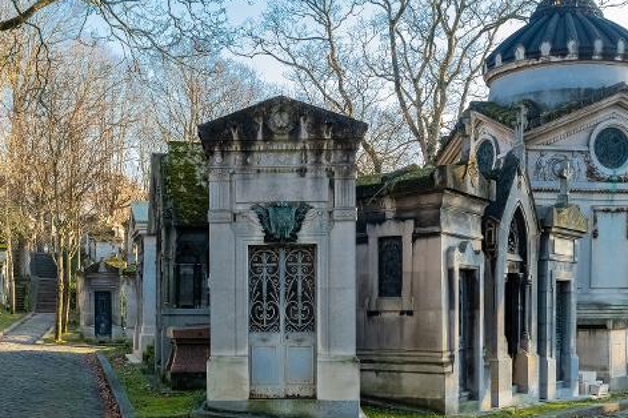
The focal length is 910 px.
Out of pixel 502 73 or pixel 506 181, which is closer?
pixel 506 181

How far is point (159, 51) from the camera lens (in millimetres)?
17836

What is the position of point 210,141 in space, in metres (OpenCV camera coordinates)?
(-1.39, -0.90, 12.02)

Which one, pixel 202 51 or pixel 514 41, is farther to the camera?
pixel 514 41

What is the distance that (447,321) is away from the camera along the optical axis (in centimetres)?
1414

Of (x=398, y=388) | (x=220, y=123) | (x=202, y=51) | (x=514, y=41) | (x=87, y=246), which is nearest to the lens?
(x=220, y=123)

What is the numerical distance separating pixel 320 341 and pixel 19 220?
107 feet

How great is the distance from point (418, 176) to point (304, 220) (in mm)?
2880

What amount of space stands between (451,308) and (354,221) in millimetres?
2980

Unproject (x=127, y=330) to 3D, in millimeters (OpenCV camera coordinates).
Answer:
(-6359, 4158, 30689)

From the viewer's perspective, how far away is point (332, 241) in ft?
39.7

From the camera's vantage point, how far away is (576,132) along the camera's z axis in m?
27.3

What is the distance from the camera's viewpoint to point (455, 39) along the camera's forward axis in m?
30.9

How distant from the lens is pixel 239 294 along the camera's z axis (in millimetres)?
12038

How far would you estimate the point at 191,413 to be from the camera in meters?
12.2

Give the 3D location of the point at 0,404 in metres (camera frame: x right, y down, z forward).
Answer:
(-4.76, 2.97, 13.60)

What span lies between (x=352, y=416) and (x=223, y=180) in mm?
3526

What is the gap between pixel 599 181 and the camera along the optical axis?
2724 centimetres

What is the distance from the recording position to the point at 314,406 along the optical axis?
472 inches

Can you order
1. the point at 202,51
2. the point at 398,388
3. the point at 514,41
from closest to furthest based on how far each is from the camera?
the point at 398,388, the point at 202,51, the point at 514,41

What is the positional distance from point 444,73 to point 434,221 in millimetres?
17729

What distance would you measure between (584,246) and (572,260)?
8.39 m

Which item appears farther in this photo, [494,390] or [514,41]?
[514,41]
